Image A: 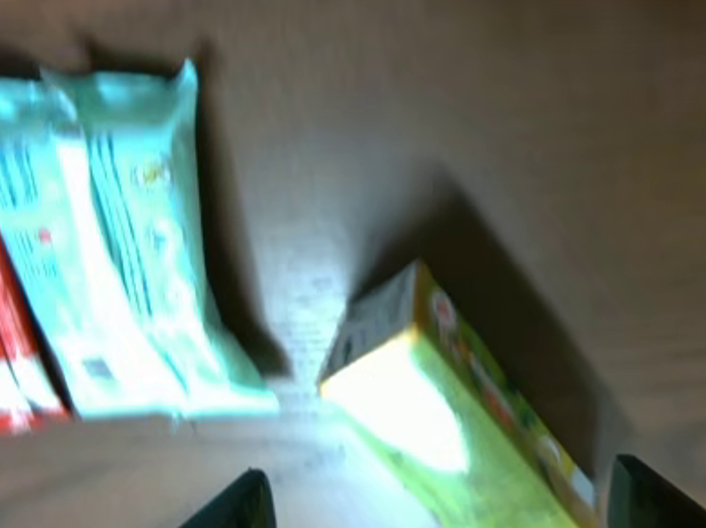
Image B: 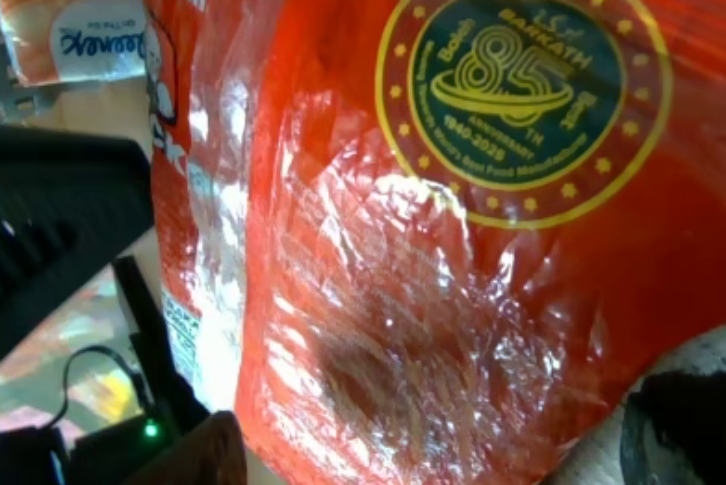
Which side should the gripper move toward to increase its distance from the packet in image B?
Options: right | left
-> left
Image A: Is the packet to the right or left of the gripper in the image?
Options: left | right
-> left
